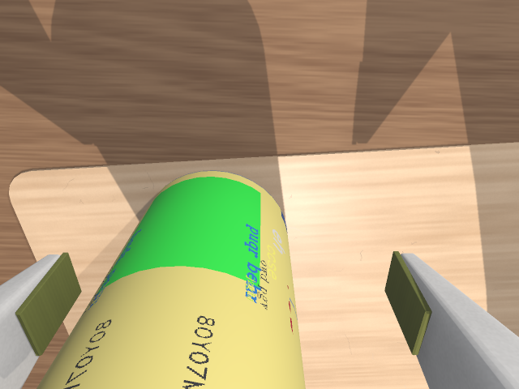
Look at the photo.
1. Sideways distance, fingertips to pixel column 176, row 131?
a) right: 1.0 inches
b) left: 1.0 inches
b) left: 1.0 inches
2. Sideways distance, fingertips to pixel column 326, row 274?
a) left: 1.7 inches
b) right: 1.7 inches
b) right: 1.7 inches
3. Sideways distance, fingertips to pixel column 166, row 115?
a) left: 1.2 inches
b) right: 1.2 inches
a) left: 1.2 inches
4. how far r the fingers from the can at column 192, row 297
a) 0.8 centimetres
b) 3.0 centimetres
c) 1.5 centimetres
b) 3.0 centimetres
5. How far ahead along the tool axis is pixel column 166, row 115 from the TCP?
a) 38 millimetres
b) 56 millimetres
b) 56 millimetres
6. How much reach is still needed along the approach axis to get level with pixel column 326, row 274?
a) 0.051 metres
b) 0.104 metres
a) 0.051 metres
